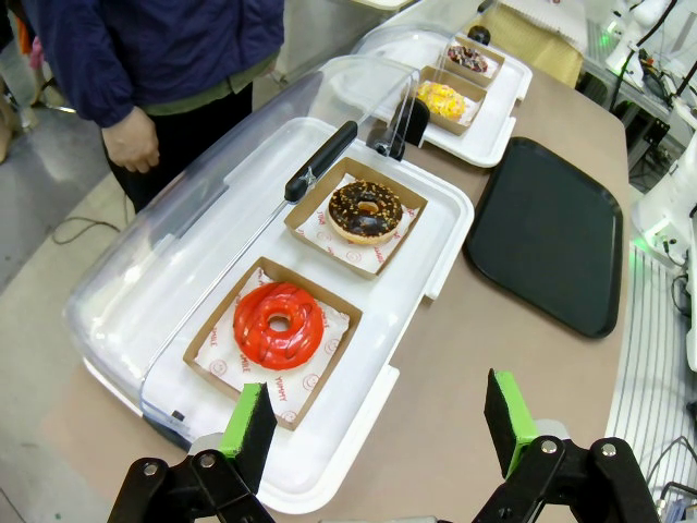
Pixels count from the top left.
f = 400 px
Question: Relative to the camera, is the chocolate donut at (365, 210) nearer than the black tray at (555, 229)?
Answer: Yes

Question: At what distance from the camera does the surface at (437, 304) appear? Reply in plain English.
Answer: 0.467 m from the camera.

Question: How far does the camera sit from the surface at (270, 363)? Reply in plain English.
Answer: Looks like 0.368 m.

Question: The surface at (102, 304) closer than 0.1 m to the lens?
Answer: No

Question: From the viewpoint of this shot, is the surface at (246, 270) under 0.19 m away?
Answer: No

